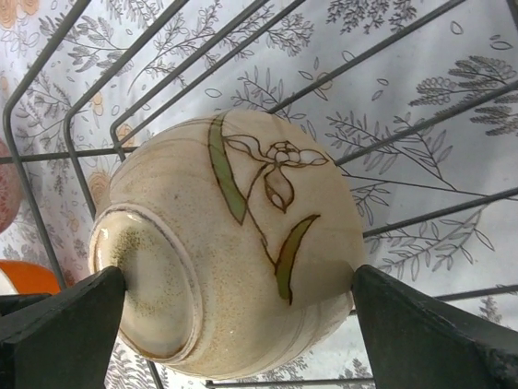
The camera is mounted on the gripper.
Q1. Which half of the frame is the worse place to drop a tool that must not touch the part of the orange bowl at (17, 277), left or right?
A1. left

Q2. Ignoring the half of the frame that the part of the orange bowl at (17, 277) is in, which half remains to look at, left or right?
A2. right

